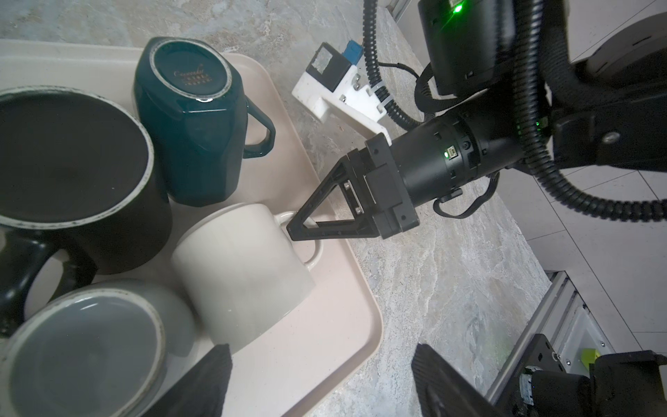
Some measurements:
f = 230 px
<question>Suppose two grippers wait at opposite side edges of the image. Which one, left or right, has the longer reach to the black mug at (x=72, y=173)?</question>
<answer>Right</answer>
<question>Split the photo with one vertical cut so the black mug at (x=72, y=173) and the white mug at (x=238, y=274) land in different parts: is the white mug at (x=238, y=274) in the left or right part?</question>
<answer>Right</answer>
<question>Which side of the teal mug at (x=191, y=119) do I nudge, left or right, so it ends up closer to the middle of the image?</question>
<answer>Left</answer>
